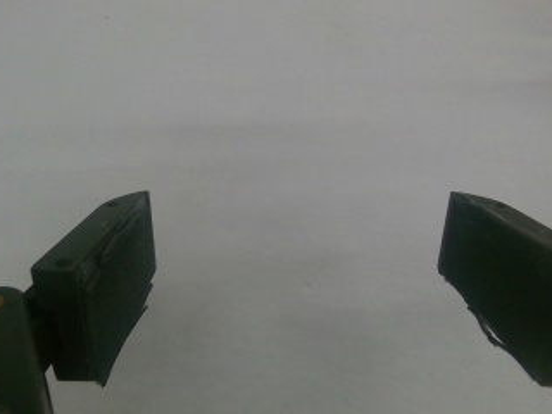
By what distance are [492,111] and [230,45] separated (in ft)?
0.45

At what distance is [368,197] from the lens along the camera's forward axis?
5.98 inches

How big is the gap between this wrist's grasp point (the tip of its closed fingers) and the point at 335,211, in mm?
38

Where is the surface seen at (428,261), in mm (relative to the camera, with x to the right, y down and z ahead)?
(56, 20, 140)

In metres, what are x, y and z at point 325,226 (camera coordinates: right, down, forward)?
(0.018, 0.007, 0.142)

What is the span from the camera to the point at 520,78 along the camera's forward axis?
0.21m

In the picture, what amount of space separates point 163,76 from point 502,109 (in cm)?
17.0

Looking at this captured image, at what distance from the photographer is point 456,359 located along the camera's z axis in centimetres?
12.3

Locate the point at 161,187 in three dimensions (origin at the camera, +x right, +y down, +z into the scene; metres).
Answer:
(-0.044, -0.008, 0.140)

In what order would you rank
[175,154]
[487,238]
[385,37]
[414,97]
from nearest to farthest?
[487,238] → [175,154] → [414,97] → [385,37]

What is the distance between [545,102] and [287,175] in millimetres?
152

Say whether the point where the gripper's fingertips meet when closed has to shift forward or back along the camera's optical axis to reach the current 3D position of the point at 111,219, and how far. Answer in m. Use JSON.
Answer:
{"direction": "back", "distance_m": 0.030}

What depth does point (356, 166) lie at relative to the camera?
160 millimetres

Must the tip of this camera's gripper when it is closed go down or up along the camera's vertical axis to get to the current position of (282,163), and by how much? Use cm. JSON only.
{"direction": "up", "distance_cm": 2.5}

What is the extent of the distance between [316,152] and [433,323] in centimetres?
7.9

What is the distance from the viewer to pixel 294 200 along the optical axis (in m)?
0.15

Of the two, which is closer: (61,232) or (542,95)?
(61,232)

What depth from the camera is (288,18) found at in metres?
0.21

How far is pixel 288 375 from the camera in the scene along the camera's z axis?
0.370 ft

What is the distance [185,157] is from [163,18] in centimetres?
9.5

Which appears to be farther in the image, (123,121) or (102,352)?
(123,121)

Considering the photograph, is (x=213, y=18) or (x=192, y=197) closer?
(x=192, y=197)

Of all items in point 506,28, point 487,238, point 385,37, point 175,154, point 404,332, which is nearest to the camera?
point 487,238

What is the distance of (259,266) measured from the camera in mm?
130

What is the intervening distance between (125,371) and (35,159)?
0.09m

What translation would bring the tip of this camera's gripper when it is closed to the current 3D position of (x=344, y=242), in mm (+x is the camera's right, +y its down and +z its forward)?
(20, 7, 26)

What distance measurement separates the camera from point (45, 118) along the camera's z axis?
0.492 feet
